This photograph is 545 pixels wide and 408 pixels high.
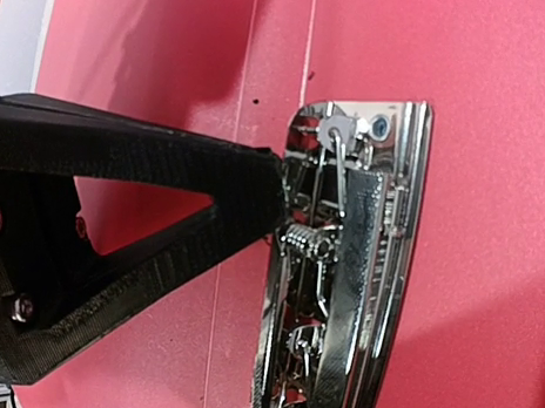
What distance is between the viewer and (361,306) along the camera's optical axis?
0.076 m

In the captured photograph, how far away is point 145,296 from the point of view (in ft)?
0.271

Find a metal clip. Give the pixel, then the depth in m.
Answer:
(338,291), 0.079 m

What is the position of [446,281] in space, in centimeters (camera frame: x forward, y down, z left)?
(6.8, 1.4, -3.2)

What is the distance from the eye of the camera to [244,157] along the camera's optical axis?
8.1cm

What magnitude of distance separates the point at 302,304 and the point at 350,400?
0.024 meters

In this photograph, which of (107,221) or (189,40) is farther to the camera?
(107,221)

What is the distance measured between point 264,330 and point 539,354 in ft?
0.197

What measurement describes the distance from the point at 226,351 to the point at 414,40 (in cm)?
9.5

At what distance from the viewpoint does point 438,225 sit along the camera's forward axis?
0.227 feet

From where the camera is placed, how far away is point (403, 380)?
7.3 cm

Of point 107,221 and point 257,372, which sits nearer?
point 257,372

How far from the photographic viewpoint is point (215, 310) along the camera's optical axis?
4.51 inches

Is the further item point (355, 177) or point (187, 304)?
point (187, 304)

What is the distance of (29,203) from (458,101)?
93 millimetres

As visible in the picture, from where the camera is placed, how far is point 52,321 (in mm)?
78

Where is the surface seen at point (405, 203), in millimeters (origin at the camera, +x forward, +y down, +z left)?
(73, 0, -25)

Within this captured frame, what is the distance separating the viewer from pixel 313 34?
0.309 ft
